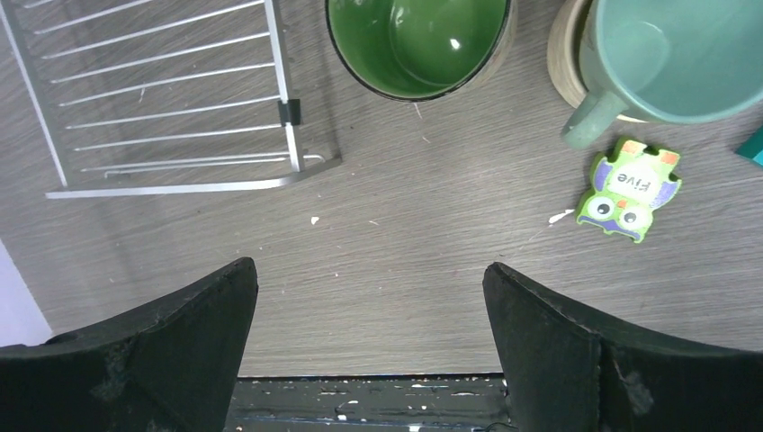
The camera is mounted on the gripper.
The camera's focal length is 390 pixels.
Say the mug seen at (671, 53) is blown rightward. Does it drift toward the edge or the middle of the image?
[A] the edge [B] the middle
A

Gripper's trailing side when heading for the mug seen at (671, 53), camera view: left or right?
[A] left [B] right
A

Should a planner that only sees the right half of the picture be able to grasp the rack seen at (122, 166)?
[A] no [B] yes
A

